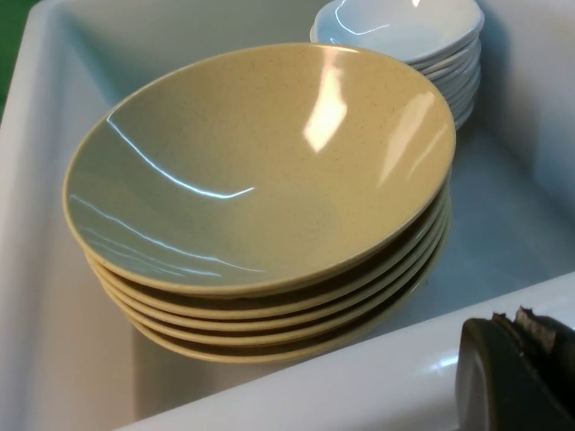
Please tell me the depth of the bowls at pixel (257, 167) as seen from the camera. Use centimetres.
39.1
Work out which of the surface at (0, 360) and the surface at (272, 114) is closer to the camera.
surface at (0, 360)
Which one is less deep in the scene, the surface at (484, 42) or the surface at (108, 370)?
surface at (108, 370)
